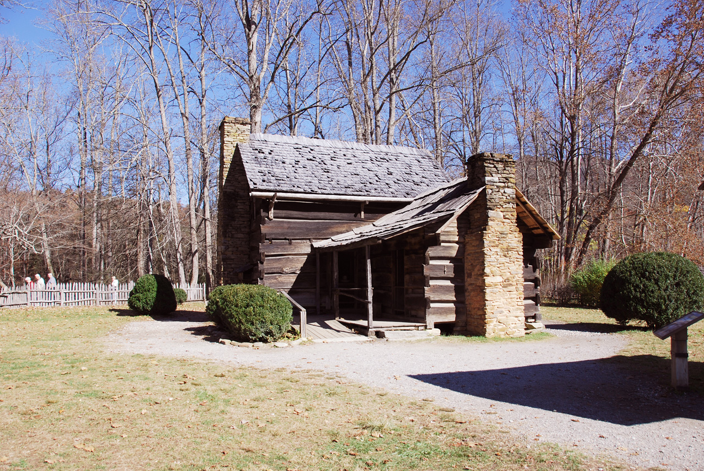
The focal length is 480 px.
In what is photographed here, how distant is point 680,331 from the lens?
687 cm

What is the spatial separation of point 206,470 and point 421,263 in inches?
363

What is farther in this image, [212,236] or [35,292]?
[212,236]

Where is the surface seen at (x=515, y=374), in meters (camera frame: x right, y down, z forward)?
(2.81, 2.38, 8.30)

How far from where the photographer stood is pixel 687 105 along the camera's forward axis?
77.4 ft

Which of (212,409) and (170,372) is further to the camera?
(170,372)

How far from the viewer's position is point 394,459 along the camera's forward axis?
4.62m

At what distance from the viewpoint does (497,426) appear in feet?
18.2

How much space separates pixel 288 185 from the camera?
15446mm

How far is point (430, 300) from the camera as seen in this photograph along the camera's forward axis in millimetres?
12530

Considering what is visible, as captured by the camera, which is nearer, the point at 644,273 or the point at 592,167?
the point at 644,273

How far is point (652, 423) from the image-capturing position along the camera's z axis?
5640mm

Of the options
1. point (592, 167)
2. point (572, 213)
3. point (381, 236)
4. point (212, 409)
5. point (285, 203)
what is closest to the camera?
point (212, 409)

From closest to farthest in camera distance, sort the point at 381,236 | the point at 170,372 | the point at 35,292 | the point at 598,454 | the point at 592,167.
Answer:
the point at 598,454
the point at 170,372
the point at 381,236
the point at 35,292
the point at 592,167

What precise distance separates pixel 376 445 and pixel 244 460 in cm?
132

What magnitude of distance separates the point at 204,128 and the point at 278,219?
13343 millimetres

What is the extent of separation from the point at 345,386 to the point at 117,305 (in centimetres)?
1938

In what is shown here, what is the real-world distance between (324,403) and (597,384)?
436cm

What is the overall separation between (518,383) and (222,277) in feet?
41.1

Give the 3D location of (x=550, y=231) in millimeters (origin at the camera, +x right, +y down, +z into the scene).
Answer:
(5422, -114, 13156)

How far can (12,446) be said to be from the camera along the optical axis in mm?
4882

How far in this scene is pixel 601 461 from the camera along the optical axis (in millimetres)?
4487

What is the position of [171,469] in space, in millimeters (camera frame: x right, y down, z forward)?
(-1637, 2116, 4370)
